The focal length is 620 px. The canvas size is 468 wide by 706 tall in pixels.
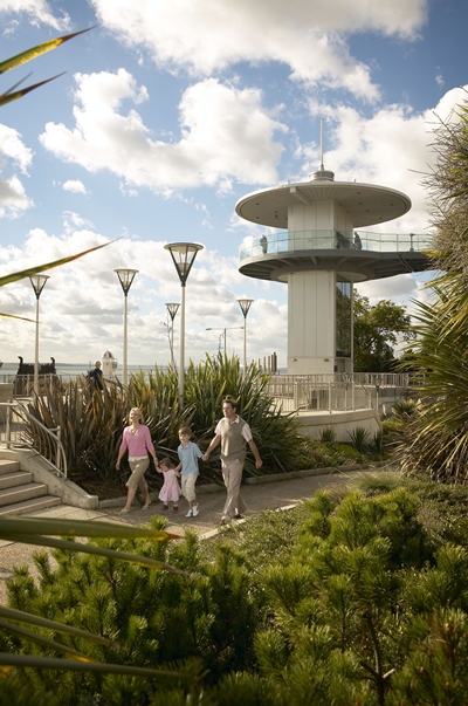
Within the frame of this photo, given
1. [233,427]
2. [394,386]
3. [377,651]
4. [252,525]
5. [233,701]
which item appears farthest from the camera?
[394,386]

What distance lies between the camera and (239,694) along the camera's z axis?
1674 millimetres

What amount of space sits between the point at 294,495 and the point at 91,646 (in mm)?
9630

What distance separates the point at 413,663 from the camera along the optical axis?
207 centimetres

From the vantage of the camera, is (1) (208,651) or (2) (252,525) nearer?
(1) (208,651)

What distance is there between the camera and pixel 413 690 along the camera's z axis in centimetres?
201

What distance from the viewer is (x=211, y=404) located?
14305mm

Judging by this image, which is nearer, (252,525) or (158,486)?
(252,525)

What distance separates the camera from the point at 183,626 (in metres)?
3.25

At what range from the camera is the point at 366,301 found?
1938 inches

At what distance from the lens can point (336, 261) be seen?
1384 inches

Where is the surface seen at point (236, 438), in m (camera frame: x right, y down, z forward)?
(0.05, 1.38, 10.05)

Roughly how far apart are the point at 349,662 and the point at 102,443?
10.4 metres

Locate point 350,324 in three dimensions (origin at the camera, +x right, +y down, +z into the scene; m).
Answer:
(7.21, -1.74, 38.50)

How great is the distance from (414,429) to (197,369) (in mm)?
5783

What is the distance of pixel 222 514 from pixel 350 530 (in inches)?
275

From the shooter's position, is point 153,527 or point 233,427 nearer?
point 153,527

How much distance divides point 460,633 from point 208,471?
37.2 feet

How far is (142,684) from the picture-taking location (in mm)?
1876

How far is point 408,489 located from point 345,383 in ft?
44.7

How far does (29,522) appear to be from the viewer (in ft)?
4.28

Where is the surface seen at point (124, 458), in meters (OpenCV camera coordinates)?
(-2.17, 2.09, 12.31)

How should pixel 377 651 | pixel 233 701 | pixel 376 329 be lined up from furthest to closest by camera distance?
pixel 376 329 > pixel 377 651 > pixel 233 701
